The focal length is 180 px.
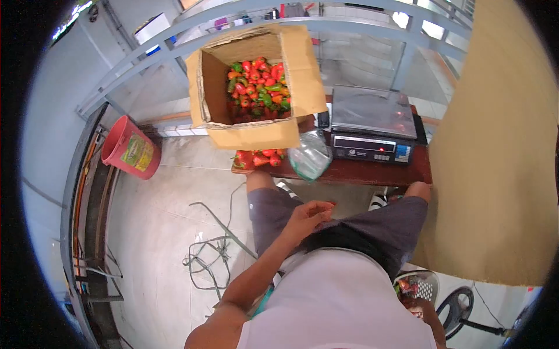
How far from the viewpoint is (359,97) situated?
2.219 feet

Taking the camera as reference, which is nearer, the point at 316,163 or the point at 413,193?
the point at 413,193

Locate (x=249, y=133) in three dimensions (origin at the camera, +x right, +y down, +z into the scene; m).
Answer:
(-0.138, -0.094, 0.509)

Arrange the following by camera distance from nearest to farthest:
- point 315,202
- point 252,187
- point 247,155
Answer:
1. point 315,202
2. point 252,187
3. point 247,155

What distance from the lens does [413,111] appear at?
774 mm

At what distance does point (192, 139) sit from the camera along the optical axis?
1406mm

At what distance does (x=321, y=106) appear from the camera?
0.50 meters

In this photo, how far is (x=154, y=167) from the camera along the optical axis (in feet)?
4.46

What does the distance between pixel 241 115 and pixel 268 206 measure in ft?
1.27

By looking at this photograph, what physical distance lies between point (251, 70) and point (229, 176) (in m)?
0.76

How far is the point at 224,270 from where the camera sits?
3.096 ft

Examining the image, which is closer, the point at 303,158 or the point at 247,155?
the point at 303,158

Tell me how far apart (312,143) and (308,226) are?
36.4 cm

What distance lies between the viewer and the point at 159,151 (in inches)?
55.47

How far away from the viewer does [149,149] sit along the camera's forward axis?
4.005ft

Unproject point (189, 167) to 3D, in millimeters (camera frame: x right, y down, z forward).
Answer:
(-897, 18, 1313)

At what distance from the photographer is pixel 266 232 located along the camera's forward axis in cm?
53.3

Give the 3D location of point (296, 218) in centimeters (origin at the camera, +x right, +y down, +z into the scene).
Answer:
(0.0, 12.6, 41.4)

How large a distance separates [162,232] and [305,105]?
1.50 meters

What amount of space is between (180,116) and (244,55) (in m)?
1.14

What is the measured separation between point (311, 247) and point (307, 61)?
1.744 ft

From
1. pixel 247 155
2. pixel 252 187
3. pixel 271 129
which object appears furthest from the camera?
pixel 247 155
